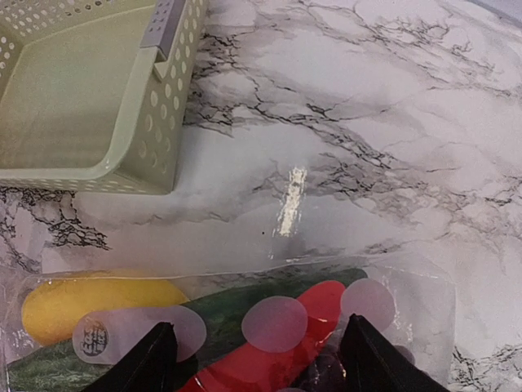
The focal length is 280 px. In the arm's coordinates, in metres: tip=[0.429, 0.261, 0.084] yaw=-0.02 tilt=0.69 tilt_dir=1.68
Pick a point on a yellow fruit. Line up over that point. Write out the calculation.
Yellow fruit: at (53, 309)
Going straight down, the gripper lands at: (261, 332)
Offset right in the image ≈ -0.117 m
Offset up in the image ≈ -0.006 m (as if seen from straight overhead; perspective puts the point's pixel above the landing spot)
Image right, in the arm's axes = (cos(yaw), sin(yaw)) = (cos(-0.02), sin(-0.02)) = (1.000, -0.020)
Image up, in the arm's axes = (-sin(yaw), cos(yaw)) = (0.020, 1.000)
Move = offset right * image right + offset up * image up = -0.117 * (1.000, -0.020) + (-0.006) * (0.020, 1.000) = (-0.117, -0.004) m
Target = tip + move = (0.429, 0.261) + (-0.117, -0.004) = (0.312, 0.257) m
Distance to move = sqrt((-0.117)^2 + (-0.004)^2) = 0.117 m
Lined up to begin with (within 0.02 m)? 0.117 >= 0.02, so no
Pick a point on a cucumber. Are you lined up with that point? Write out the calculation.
Cucumber: at (53, 369)
Going straight down, the gripper lands at: (261, 332)
Offset right in the image ≈ -0.107 m
Offset up in the image ≈ -0.036 m
Image right, in the arm's axes = (cos(yaw), sin(yaw)) = (cos(-0.02), sin(-0.02)) = (1.000, -0.020)
Image up, in the arm's axes = (-sin(yaw), cos(yaw)) = (0.020, 1.000)
Move = offset right * image right + offset up * image up = -0.107 * (1.000, -0.020) + (-0.036) * (0.020, 1.000) = (-0.108, -0.034) m
Target = tip + move = (0.429, 0.261) + (-0.108, -0.034) = (0.321, 0.227) m
Distance to move = sqrt((-0.108)^2 + (-0.034)^2) = 0.113 m
Lined up (within 0.02 m)? 0.113 >= 0.02, so no
